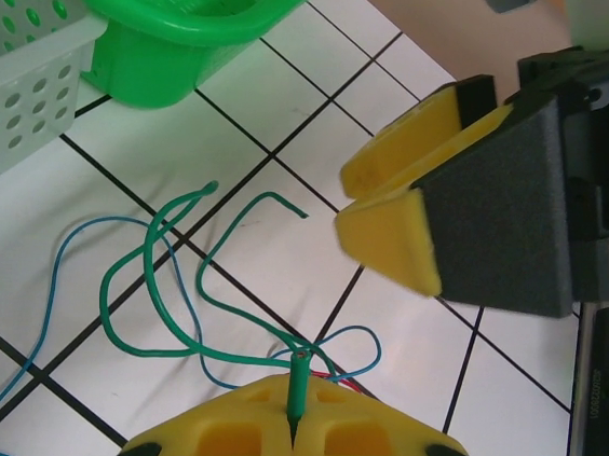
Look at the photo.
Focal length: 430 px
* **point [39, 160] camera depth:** 23cm
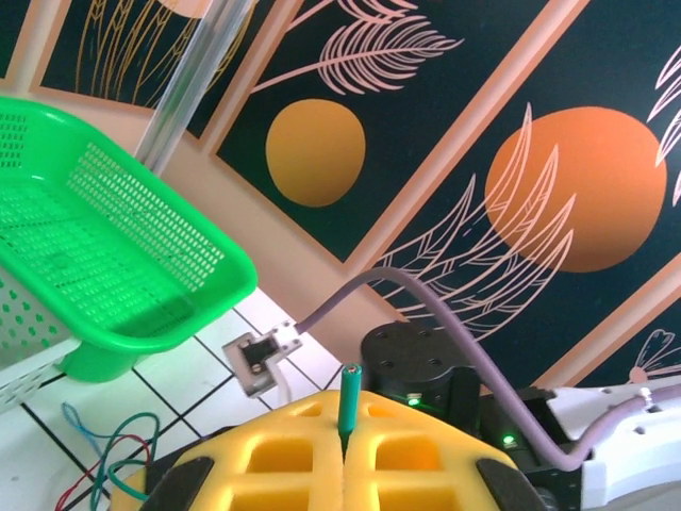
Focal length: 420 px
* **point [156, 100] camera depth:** 73cm
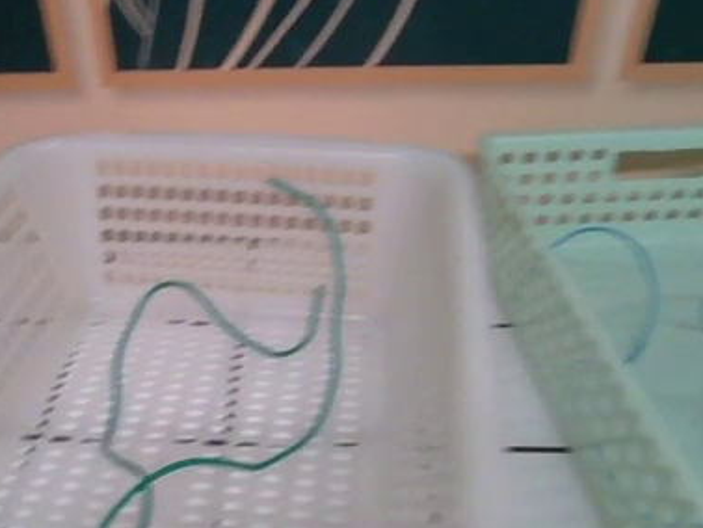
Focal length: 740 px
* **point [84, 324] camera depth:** 44cm
